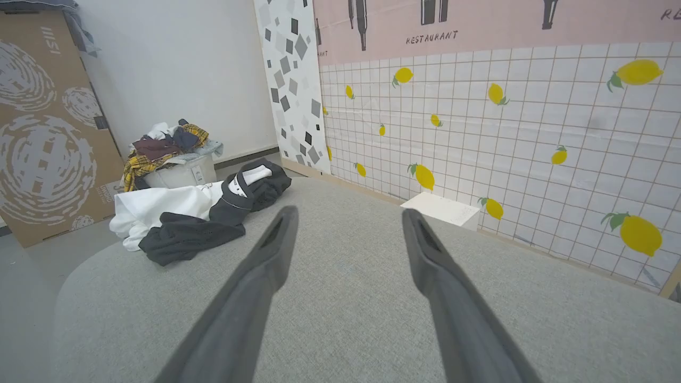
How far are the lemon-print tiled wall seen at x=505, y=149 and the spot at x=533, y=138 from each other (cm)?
In the real scene, the lemon-print tiled wall seen at x=505, y=149 and the spot at x=533, y=138 are separated by 7.1 cm, point to point.

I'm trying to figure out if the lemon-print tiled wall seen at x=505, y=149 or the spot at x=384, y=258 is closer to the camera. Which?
Of the lemon-print tiled wall seen at x=505, y=149 and the spot at x=384, y=258, the camera is closer to the spot at x=384, y=258.

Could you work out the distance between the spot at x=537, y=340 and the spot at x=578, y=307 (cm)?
The real-world distance between the spot at x=537, y=340 and the spot at x=578, y=307 is approximately 6.7 cm.

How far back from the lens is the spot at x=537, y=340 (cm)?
The spot at x=537, y=340 has a depth from the camera of 21.5 cm.

